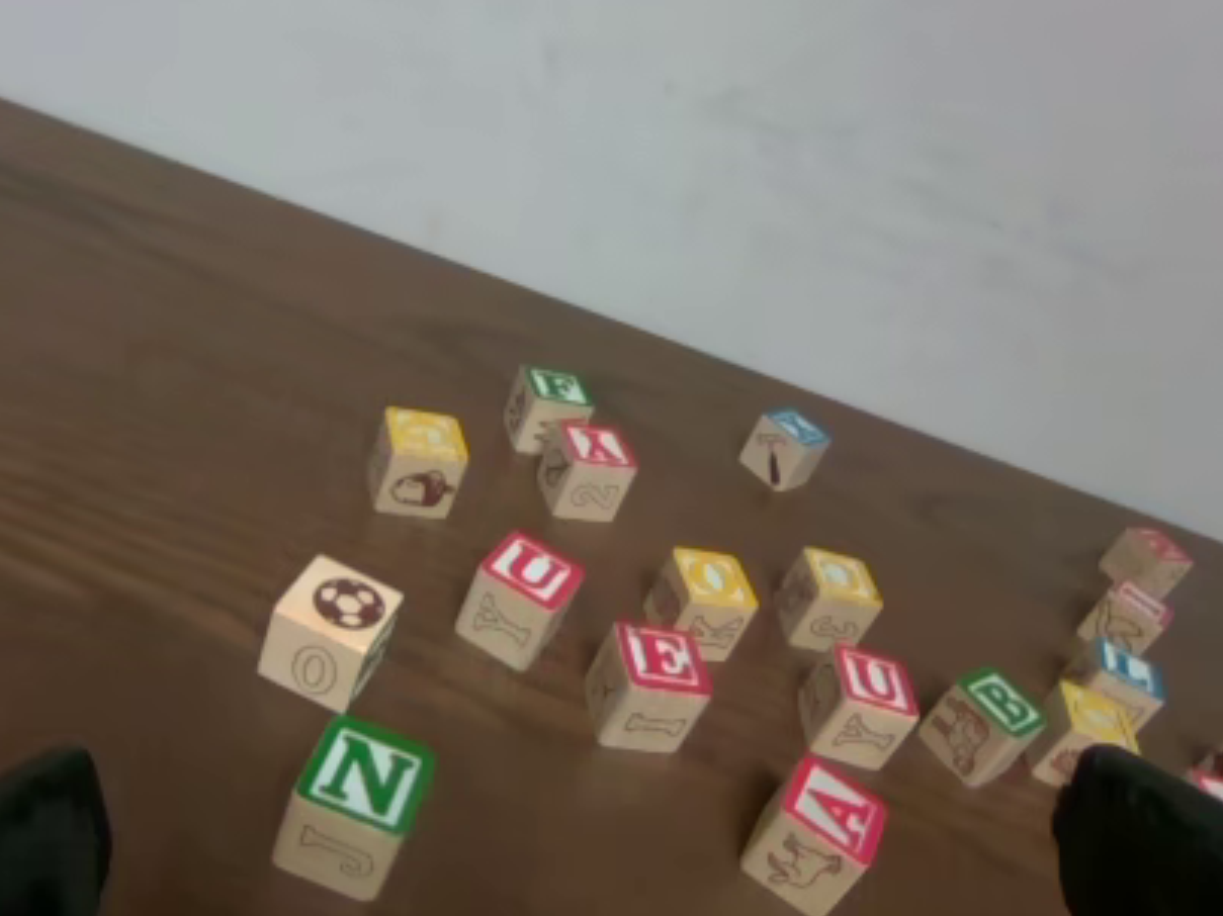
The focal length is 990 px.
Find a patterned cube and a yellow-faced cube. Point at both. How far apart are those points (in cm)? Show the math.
Patterned cube: pixel (854, 699), depth ≈ 34.9 cm
Yellow-faced cube: pixel (699, 605), depth ≈ 36.6 cm
Difference in the image plane ≈ 6.1 cm
Depth difference = 36.6 − 34.9 = 1.7 cm
Total distance = √(difference in the image plane² + depth difference²) = √(6.1² + 1.7²) = 6.3 cm
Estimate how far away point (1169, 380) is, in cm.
63.7
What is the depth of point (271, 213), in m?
0.57
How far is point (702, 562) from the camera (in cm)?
38.4
